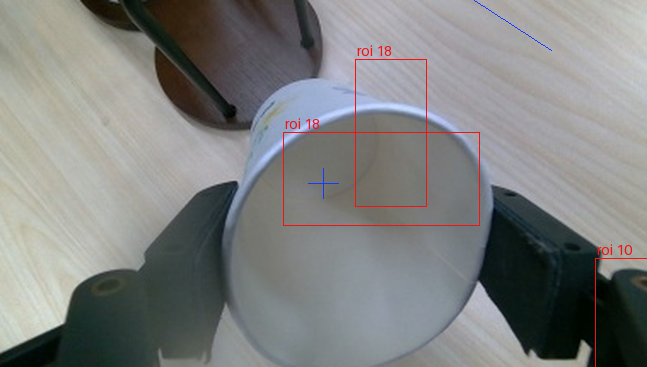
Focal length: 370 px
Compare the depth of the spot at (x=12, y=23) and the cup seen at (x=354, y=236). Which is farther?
The spot at (x=12, y=23).
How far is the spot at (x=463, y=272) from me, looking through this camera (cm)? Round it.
About 9 cm.
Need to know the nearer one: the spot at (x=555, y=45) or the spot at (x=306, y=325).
The spot at (x=306, y=325).
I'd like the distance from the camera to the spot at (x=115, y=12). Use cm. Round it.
About 24 cm.
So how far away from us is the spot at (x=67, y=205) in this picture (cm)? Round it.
About 23 cm.
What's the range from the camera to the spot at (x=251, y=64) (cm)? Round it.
About 23 cm.
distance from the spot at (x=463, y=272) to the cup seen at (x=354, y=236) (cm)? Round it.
About 5 cm.
